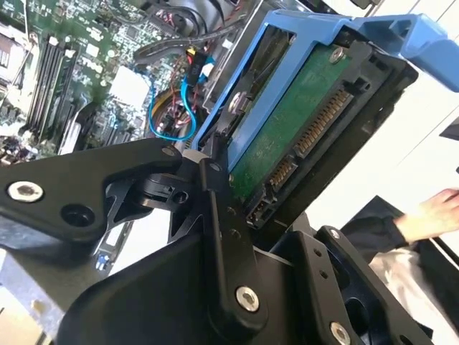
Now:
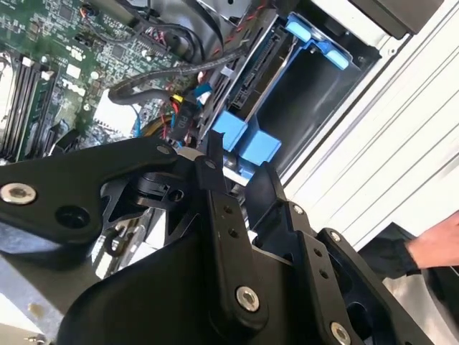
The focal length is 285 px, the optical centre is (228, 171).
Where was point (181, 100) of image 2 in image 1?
[194, 53]
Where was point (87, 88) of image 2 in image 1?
[104, 65]
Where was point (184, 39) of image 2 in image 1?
[190, 20]
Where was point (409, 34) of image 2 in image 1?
[371, 5]
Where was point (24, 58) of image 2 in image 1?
[51, 38]
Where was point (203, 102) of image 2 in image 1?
[207, 74]
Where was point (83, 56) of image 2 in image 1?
[101, 36]
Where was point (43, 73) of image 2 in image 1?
[67, 51]
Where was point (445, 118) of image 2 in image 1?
[423, 93]
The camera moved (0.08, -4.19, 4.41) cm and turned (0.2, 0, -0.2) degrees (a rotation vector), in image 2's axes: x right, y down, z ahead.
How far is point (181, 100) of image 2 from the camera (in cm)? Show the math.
Match in image 1: (194, 53)
Lens distortion: small
With the camera's turn undone = (194, 53) rotated by (-0.2, 0, 0.2) degrees = (194, 54)
Disparity in y = 54 - 100 = -46 px
Pixels from centre = 54 - 171 = -117 px
Depth = (focal length * move down - pixels from centre * move ahead) / disparity = (285 * (-4.19) - (-117) * 4.41) / (-46) = (-1194.15 - (-515.97)) / (-46) = -678.18 / (-46) = 14.7 cm
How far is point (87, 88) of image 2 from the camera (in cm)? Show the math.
Match in image 1: (104, 65)
Lens distortion: small
With the camera's turn undone = (104, 65) rotated by (-0.2, 0, 0.2) degrees = (105, 66)
Disparity in y = 66 - 88 = -22 px
Pixels from centre = 66 - 171 = -105 px
Depth = (focal length * move down - pixels from centre * move ahead) / disparity = (285 * (-4.19) - (-105) * 4.41) / (-22) = (-1194.15 - (-463.05)) / (-22) = -731.1 / (-22) = 33.2 cm
